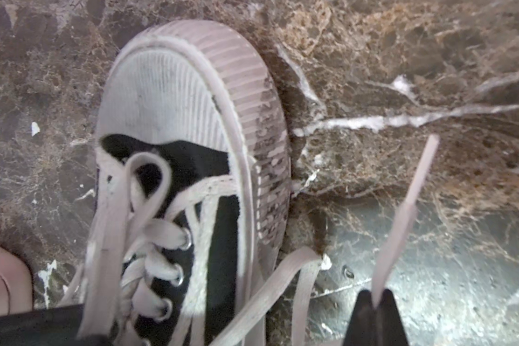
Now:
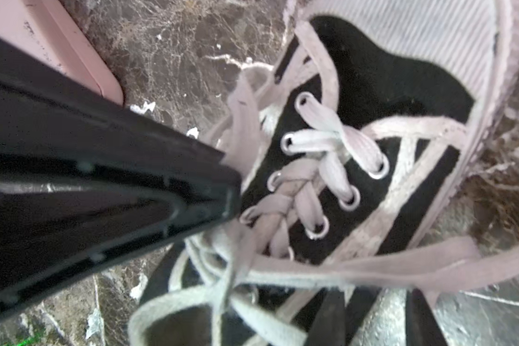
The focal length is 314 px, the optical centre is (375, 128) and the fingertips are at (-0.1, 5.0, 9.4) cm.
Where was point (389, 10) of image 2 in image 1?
[142, 113]
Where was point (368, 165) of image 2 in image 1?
[175, 243]
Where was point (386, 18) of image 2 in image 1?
[142, 120]
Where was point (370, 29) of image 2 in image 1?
[137, 132]
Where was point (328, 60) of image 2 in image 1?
[123, 170]
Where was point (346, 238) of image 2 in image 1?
[181, 310]
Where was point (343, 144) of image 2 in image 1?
[147, 239]
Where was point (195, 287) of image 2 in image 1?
out of view
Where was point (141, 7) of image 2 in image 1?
[9, 183]
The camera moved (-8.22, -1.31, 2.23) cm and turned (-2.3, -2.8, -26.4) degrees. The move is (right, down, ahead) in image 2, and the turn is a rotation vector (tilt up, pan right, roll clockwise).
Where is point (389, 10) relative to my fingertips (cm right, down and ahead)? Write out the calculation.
Same point in image 1: (142, 113)
Lens distortion: small
Corrected for the turn = (142, 113) rotated by (2.3, 2.8, 26.4) degrees = (195, 5)
Shift in x = 195 - 389 = -194 px
Pixels from centre = 195 - 375 = -180 px
Depth = (focal length × move right - pixels from centre × move ahead) / shift = (314 × (-8.22) - (-180) × 2.23) / (-194) = (-2581.08 - (-401.4)) / (-194) = -2179.68 / (-194) = 11.2 cm
Right of the camera ≈ 0.5 cm
Down from the camera ≈ -3.9 cm
Offset = (right, down, depth) - fingertips = (0.5, -3.9, 11.2) - (-0.1, 5.0, 9.4) = (0.6, -8.9, 1.8) cm
Between the fingers? no
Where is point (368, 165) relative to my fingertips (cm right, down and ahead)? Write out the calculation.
Same point in image 1: (175, 243)
Lens distortion: small
Corrected for the turn = (175, 243) rotated by (2.3, 2.8, 26.4) degrees = (171, 133)
Shift in x = 171 - 368 = -197 px
Pixels from centre = 171 - 375 = -204 px
Depth = (focal length × move right - pixels from centre × move ahead) / shift = (314 × (-8.22) - (-204) × 2.23) / (-197) = (-2581.08 - (-454.92)) / (-197) = -2126.16 / (-197) = 10.8 cm
Right of the camera = (x - centre x) × depth / focal length = (368 - 375) × 10.8 / 314 = -0.2 cm
Down from the camera = (y - centre y) × depth / focal length = (165 - 128) × 10.8 / 314 = 1.3 cm
Offset = (right, down, depth) - fingertips = (-0.2, 1.3, 10.8) - (-0.1, 5.0, 9.4) = (-0.1, -3.7, 1.4) cm
Between the fingers? no
